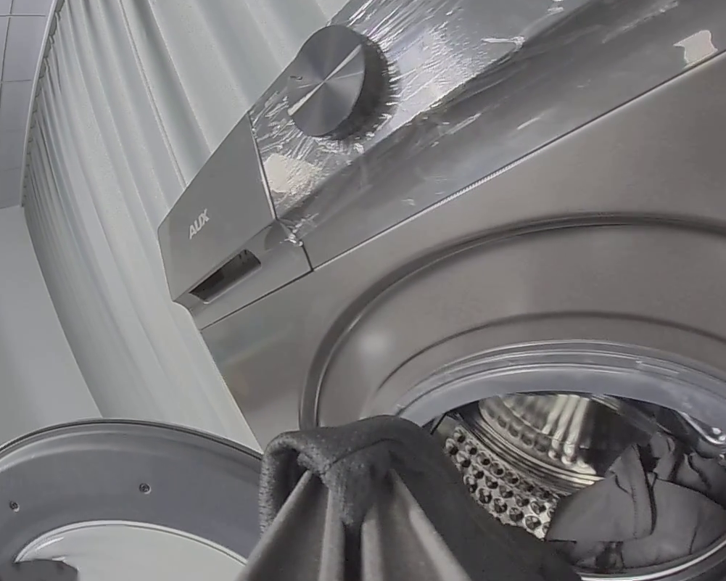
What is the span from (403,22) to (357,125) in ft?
0.185

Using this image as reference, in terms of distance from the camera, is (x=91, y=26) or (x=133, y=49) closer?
(x=133, y=49)

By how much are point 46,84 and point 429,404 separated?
10.936 feet

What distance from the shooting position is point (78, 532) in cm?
24.5

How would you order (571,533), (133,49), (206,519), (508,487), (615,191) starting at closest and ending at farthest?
(615,191)
(206,519)
(571,533)
(508,487)
(133,49)

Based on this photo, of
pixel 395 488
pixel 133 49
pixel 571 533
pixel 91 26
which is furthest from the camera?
pixel 91 26

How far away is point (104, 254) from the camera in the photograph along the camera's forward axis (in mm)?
1821

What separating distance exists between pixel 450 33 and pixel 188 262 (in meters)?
0.295

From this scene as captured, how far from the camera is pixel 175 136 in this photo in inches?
43.03

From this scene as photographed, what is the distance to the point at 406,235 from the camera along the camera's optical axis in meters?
0.198

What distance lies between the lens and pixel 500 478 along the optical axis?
0.549 metres

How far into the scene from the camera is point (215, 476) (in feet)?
0.945

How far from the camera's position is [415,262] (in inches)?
8.08

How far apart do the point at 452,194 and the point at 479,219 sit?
18 mm

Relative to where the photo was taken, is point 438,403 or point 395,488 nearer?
point 395,488

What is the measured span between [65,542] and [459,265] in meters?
0.393

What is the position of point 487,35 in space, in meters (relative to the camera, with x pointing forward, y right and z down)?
(0.133, 0.053, -0.105)

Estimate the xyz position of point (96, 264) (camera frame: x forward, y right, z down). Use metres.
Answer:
(1.945, -1.588, -0.132)

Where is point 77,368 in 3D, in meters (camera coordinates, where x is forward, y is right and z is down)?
(3.067, -2.739, 0.812)

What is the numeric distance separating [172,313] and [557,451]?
144.7 centimetres

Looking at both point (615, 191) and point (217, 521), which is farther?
point (217, 521)

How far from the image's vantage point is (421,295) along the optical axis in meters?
0.220

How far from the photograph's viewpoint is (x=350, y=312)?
25.1cm
